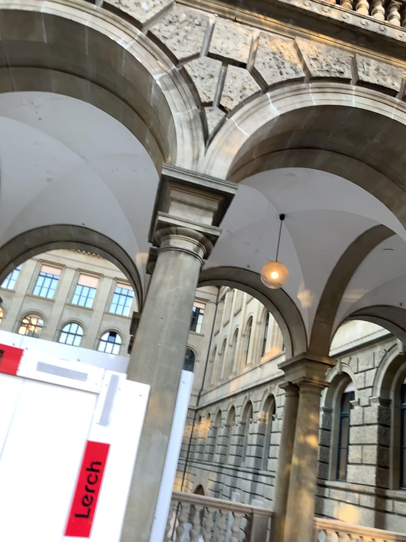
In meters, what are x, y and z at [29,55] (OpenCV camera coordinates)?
(-1.70, -2.06, 4.43)

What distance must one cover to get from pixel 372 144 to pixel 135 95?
245 centimetres

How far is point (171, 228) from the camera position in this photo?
136 inches

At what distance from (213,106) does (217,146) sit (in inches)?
15.5

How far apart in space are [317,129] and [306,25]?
3.37ft

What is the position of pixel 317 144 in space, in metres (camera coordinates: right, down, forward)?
(1.23, -1.30, 4.82)

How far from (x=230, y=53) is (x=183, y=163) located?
127 centimetres

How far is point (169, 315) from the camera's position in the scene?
3195mm

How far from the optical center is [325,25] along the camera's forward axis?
453 centimetres

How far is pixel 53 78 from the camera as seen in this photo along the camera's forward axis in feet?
15.5

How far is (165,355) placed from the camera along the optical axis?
3.11 metres

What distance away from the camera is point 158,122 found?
175 inches

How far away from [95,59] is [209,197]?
1964 millimetres

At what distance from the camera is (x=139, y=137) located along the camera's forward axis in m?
4.80

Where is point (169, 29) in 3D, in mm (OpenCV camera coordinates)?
(-302, -2147, 4109)

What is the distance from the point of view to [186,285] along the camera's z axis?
3.26 meters

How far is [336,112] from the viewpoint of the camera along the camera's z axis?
4352mm
